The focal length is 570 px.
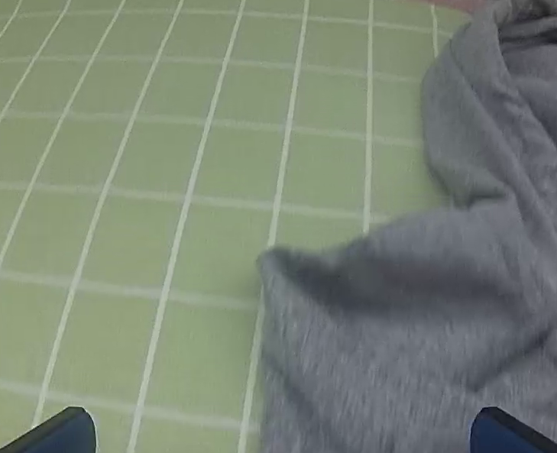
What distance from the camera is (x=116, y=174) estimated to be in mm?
250

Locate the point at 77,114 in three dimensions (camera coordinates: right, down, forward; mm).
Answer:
(-100, -57, 272)

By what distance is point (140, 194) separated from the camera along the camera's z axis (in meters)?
0.243

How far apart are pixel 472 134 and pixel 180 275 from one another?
136 mm

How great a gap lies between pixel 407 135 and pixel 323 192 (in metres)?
0.055

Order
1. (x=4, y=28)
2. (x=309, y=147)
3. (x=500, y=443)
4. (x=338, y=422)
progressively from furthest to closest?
(x=4, y=28) → (x=309, y=147) → (x=338, y=422) → (x=500, y=443)

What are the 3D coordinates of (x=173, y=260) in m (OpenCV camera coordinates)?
(-0.041, 0.013, 0.225)

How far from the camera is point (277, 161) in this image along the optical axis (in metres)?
0.254

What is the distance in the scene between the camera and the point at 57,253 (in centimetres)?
22.6

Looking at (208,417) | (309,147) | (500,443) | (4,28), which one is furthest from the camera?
(4,28)

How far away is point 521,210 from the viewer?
0.663 feet

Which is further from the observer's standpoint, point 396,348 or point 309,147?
point 309,147

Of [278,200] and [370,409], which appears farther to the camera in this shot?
[278,200]

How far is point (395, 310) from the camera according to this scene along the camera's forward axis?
189mm

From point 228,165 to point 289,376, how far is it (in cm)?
10.9

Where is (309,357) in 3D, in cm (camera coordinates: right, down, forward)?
(1.0, 4.0, 17.4)

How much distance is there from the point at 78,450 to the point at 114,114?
7.38 inches

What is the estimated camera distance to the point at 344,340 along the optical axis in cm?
18.8

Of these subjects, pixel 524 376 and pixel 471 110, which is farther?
pixel 471 110

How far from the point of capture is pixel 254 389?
19.6 centimetres

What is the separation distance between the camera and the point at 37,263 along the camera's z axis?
22.3 centimetres

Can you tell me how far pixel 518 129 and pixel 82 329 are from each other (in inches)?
7.81

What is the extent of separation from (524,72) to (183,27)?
0.185 m
